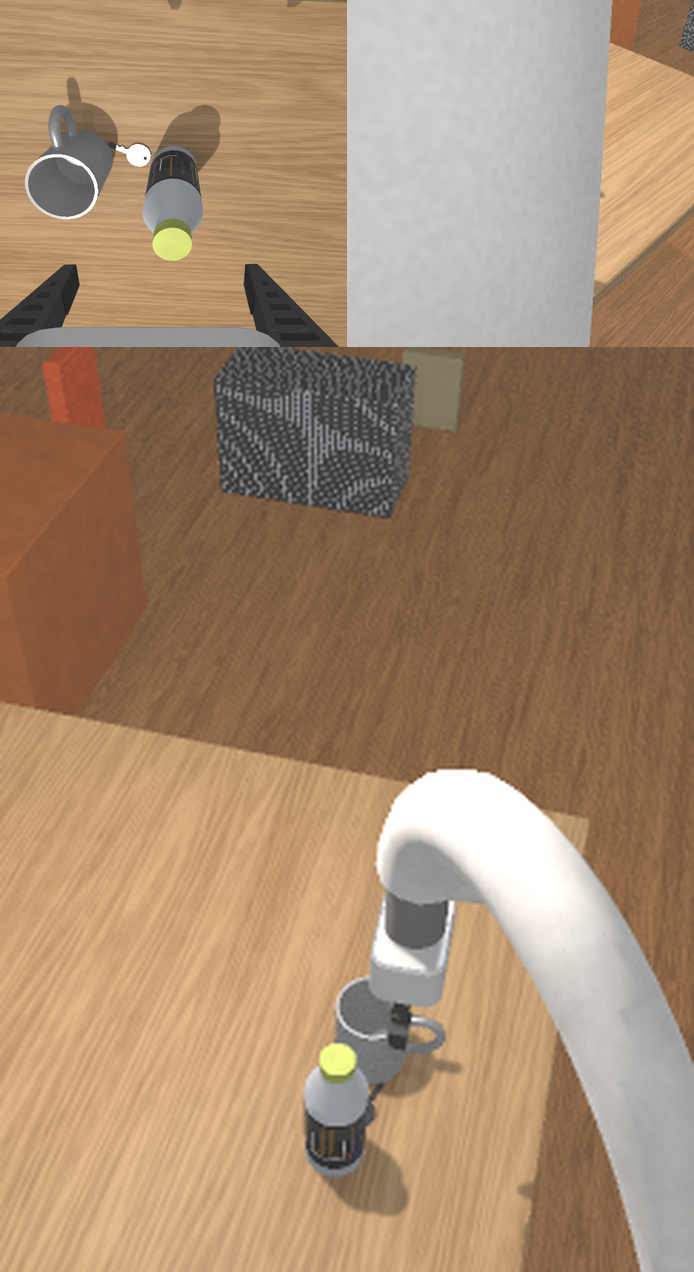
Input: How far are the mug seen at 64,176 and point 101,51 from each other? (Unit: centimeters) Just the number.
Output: 14.9
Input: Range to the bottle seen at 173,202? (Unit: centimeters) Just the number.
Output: 27.1
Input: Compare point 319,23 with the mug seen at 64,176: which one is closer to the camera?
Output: point 319,23
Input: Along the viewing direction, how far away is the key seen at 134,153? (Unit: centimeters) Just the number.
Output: 38.2
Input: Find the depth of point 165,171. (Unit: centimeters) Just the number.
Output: 31.6
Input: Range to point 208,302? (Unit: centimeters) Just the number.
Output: 47.4
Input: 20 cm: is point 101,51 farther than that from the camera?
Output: Yes
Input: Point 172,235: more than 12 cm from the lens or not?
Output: Yes
